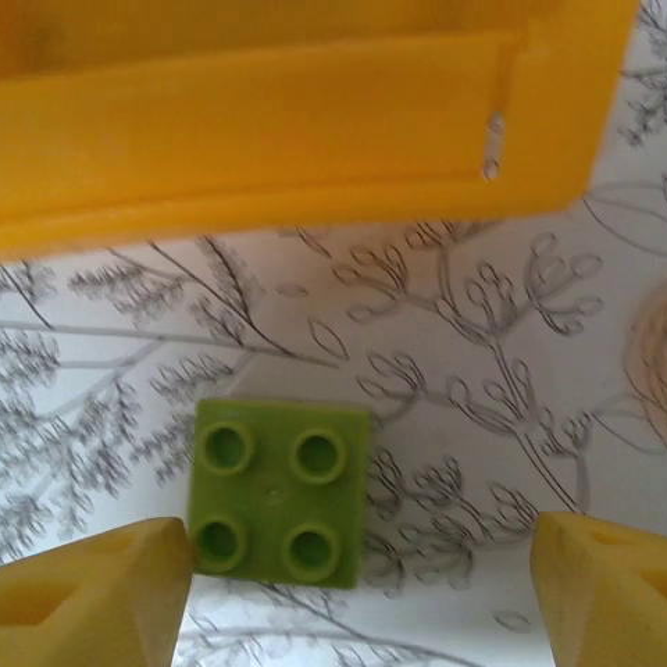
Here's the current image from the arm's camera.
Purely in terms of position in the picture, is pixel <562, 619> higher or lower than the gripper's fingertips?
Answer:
Lower.
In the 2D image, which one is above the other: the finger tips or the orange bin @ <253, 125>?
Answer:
The orange bin @ <253, 125>.
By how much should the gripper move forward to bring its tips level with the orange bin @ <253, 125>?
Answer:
1.5 centimeters.
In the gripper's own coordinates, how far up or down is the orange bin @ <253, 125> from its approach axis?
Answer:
6.6 centimeters up.
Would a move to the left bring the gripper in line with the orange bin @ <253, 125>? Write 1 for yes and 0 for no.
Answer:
1
